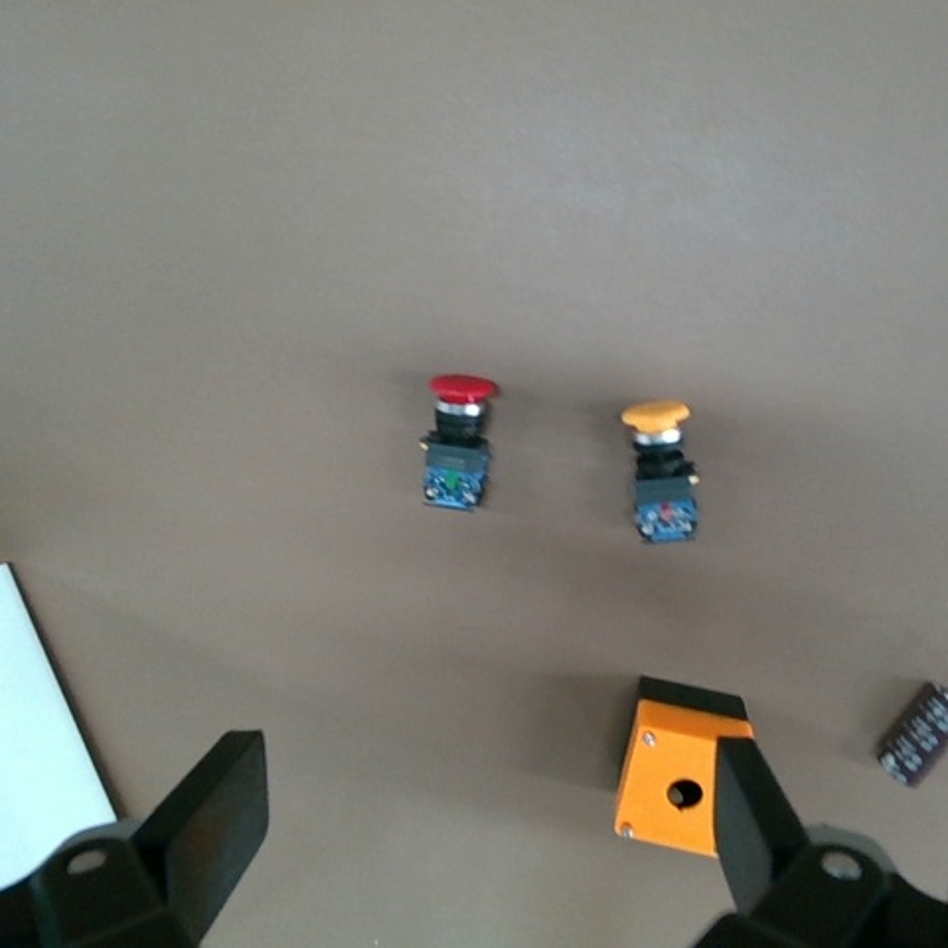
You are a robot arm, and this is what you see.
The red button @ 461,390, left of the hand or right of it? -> left
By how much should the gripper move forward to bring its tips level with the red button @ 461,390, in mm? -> about 294 millimeters
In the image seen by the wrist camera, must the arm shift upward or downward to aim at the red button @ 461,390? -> up
